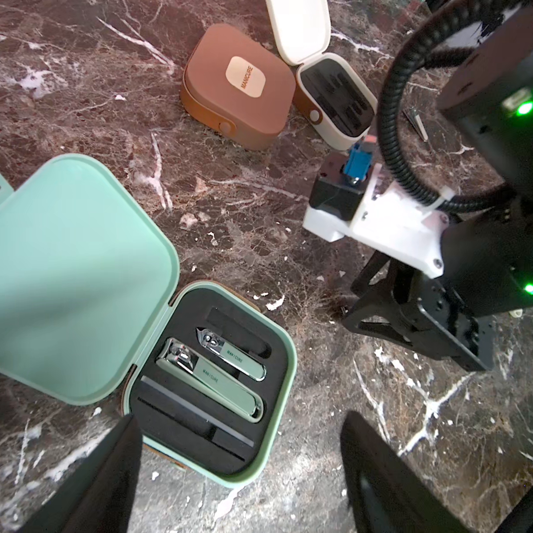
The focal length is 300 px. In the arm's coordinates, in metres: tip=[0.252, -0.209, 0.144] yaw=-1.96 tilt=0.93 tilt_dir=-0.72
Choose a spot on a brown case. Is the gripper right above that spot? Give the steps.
Brown case: pixel (235, 88)
Spot straight below the gripper: (167, 409)
Gap right in the picture ≈ 0.038 m
Gap up in the picture ≈ 0.262 m
Picture right, in the arm's axes = (cos(yaw), sin(yaw)) = (cos(-1.96), sin(-1.96)) = (-0.379, -0.925)
Picture up, in the arm's axes = (-sin(yaw), cos(yaw)) = (0.925, -0.379)
Move = gap right · picture right + gap up · picture up = 0.038 · (-0.379, -0.925) + 0.262 · (0.925, -0.379) = (0.228, -0.134) m
New position = tip + move = (0.252, -0.209) + (0.228, -0.134) = (0.480, -0.343) m
Length of the move = √(0.228² + (-0.134)²) = 0.264 m
Lined up (within 0.02 m)? 0.264 ≥ 0.02, so no
